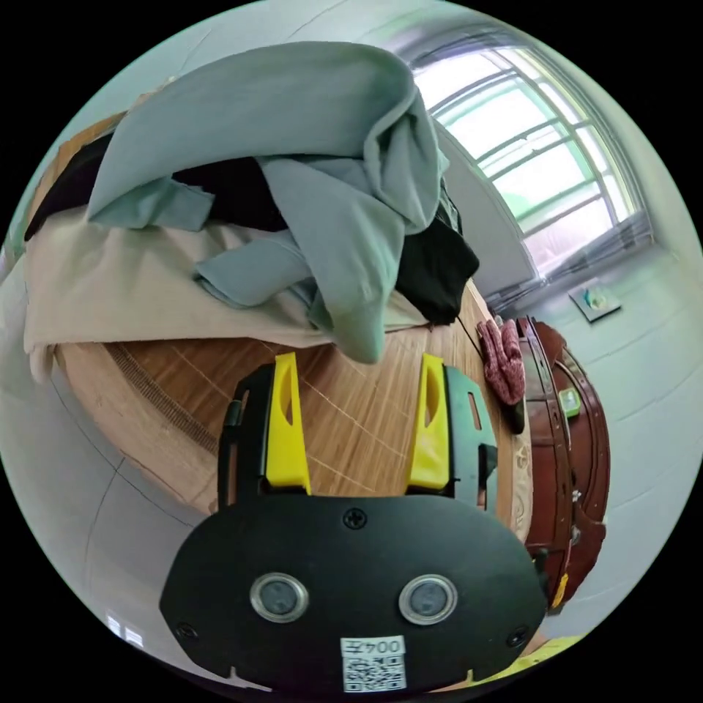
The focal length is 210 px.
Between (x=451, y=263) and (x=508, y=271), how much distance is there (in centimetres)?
248.8

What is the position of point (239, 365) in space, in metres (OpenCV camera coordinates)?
(-0.123, 0.008, 0.202)

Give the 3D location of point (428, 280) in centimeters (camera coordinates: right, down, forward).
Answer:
(19.4, -20.3, 49.8)

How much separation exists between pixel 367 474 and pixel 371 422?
8.1cm

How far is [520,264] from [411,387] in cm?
286.3

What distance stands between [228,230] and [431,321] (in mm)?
556

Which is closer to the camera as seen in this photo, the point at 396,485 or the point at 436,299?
the point at 396,485

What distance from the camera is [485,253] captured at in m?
2.105

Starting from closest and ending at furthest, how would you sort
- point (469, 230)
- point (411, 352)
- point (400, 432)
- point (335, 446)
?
1. point (335, 446)
2. point (400, 432)
3. point (411, 352)
4. point (469, 230)

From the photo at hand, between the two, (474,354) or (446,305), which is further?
(474,354)

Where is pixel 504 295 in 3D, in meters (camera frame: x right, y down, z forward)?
(2.055, -0.846, 2.287)

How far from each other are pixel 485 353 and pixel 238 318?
1.065 meters

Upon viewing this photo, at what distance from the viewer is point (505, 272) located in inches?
83.91

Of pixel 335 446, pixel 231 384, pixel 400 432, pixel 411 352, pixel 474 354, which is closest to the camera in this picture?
pixel 231 384

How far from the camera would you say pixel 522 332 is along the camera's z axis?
1817 mm

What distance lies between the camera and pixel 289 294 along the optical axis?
240mm

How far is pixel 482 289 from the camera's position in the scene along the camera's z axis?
240.1cm

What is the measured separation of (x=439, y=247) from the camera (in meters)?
0.476

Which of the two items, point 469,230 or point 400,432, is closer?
point 400,432

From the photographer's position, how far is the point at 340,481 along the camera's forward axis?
0.240 m

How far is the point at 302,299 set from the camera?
0.253 metres

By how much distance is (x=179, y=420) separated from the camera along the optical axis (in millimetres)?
143

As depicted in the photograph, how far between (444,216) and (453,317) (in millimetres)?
335
